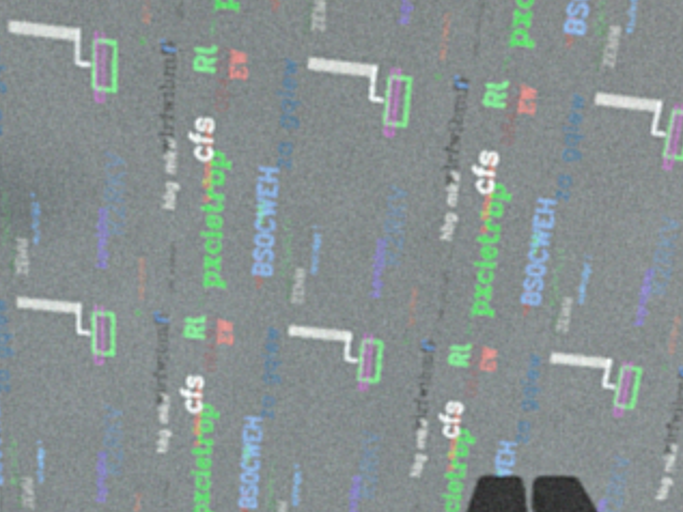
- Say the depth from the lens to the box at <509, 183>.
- The camera is separated from the box at <509, 183> by 0.226 meters.
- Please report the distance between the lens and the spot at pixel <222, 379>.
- The camera is separated from the spot at pixel <222, 379> by 0.246 meters.
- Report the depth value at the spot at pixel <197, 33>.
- The distance between the camera and the spot at pixel <197, 33> comes out to 0.221 meters.
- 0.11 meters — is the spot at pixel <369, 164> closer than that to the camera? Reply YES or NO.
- NO.
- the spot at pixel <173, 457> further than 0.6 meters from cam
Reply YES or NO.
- NO.
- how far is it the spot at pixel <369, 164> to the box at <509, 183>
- distance from the spot at pixel <369, 164> to the box at <509, 183> is roughly 0.029 meters
